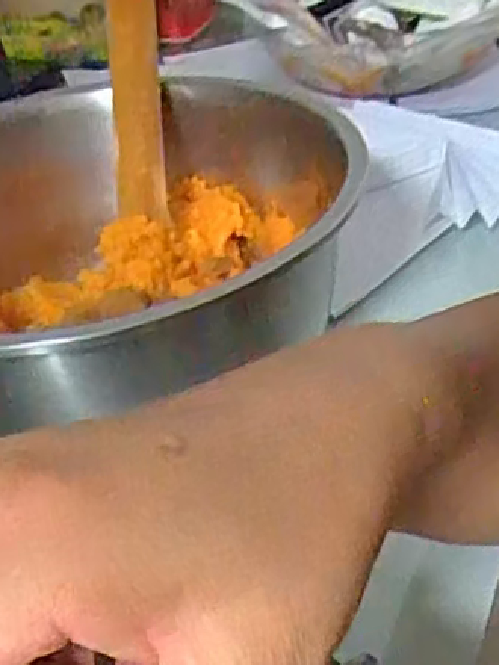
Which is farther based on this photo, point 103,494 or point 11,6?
point 11,6

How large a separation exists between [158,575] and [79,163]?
45.3 centimetres

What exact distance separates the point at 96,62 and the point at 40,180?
0.406m

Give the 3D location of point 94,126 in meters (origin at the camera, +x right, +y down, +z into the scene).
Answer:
(-0.090, -0.120, 0.562)

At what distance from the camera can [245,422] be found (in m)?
0.167

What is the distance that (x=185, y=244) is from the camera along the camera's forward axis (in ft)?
1.757

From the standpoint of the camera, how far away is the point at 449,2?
2.402 ft

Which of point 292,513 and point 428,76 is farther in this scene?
point 428,76

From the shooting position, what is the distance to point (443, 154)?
2.121 feet

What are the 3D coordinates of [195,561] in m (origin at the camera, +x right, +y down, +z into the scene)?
(-0.009, 0.040, 0.149)

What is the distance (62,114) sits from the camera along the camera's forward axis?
55.4 cm

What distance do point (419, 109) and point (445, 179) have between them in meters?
0.130

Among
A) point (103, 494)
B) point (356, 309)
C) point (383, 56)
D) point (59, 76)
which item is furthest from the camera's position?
point (59, 76)

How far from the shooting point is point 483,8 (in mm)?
734

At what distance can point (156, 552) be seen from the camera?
0.480 ft

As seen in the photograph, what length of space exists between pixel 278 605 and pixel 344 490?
0.088 ft

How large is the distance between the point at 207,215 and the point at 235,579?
0.408 meters

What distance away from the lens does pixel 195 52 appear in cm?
95.1

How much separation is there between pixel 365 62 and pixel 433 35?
6.3 cm

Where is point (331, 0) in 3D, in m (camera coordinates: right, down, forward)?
(0.076, -0.287, 0.812)

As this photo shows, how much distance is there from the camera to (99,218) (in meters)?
0.586

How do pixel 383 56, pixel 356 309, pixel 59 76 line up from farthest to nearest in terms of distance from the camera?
pixel 59 76 > pixel 383 56 > pixel 356 309

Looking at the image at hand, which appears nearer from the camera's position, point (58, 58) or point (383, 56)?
point (383, 56)
